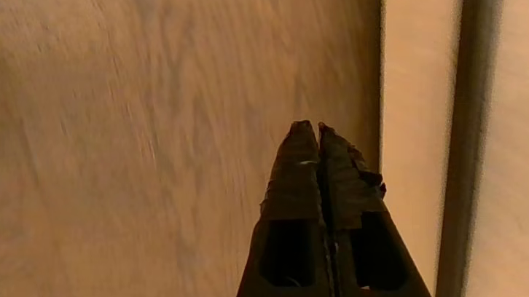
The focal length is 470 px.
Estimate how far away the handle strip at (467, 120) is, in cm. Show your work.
Actual span ≈ 2.4 cm
Edges: (451, 119), (486, 122)
Span in the image = sqrt((486 - 451)^2 + (122 - 119)^2) = 35 px
Depth = focal length * actual span / span in the image = 470 * 2.4 / 35 = 32.2 cm
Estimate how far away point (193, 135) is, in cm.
54.1
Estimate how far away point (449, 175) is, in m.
0.334
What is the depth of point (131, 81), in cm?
50.2
